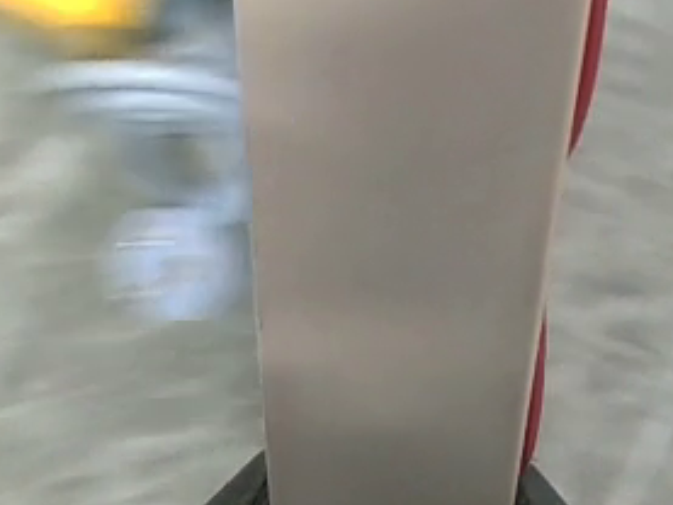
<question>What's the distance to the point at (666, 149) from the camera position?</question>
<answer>Approx. 0.369 metres</answer>
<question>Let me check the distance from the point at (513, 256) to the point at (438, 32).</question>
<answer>Approx. 0.025 metres</answer>
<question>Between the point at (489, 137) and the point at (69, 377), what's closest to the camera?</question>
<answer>The point at (489, 137)</answer>
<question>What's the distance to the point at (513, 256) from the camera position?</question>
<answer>Approx. 0.102 metres</answer>
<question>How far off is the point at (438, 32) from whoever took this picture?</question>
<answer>Approx. 0.095 metres</answer>
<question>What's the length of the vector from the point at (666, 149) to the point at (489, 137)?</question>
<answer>Approx. 0.296 metres</answer>
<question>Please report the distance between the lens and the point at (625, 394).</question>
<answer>Approx. 0.383 metres</answer>
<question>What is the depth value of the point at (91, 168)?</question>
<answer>Approx. 0.317 metres</answer>
